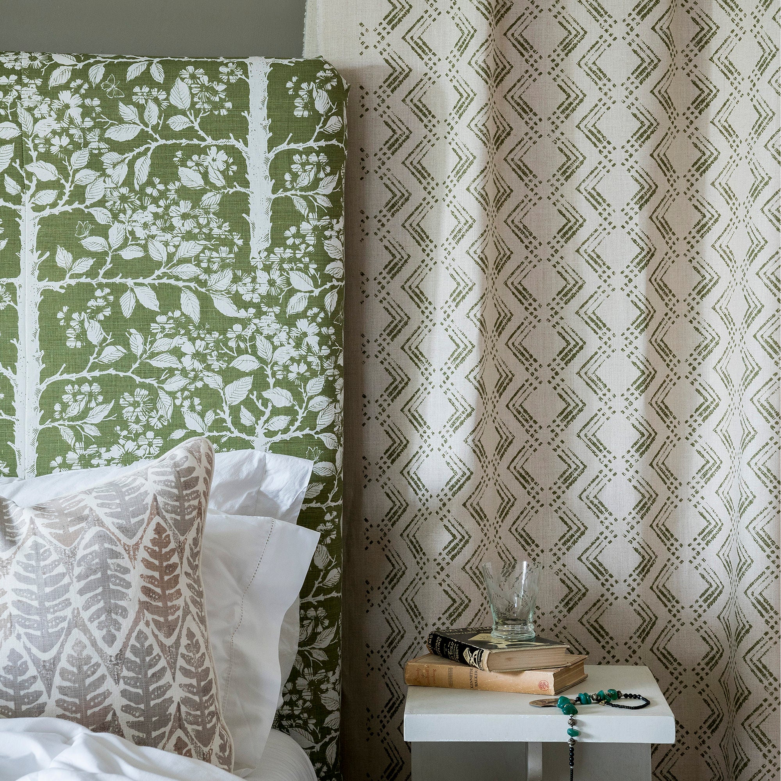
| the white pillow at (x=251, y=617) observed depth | 134 centimetres |
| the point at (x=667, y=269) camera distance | 161 centimetres |
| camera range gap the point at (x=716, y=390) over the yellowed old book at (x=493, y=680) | 24 centimetres |
